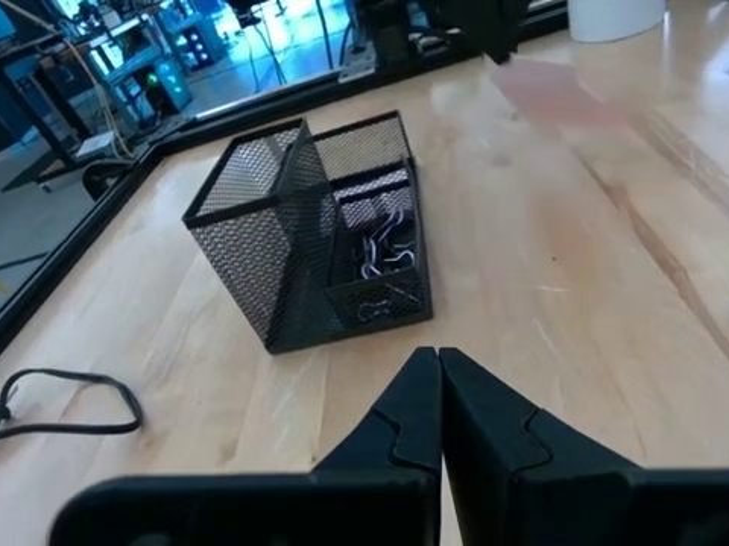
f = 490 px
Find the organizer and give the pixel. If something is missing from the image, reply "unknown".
[312, 228]

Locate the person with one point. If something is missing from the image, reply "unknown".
unknown

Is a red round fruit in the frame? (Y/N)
N.

